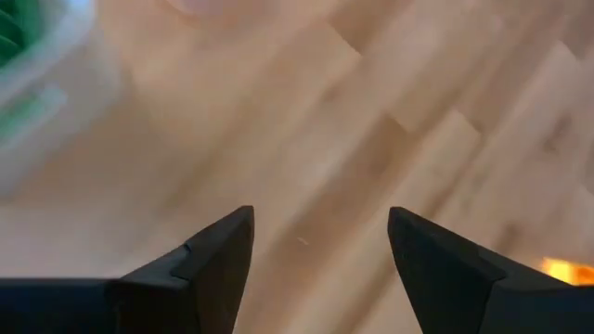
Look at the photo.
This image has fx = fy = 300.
Question: Would you say the end effector should go up or down, in its camera view, to point directly at the white bin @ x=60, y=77?
Answer: up

Question: How far forward must the end effector still travel before its fingertips draw level with the white bin?
Answer: 8.9 centimetres

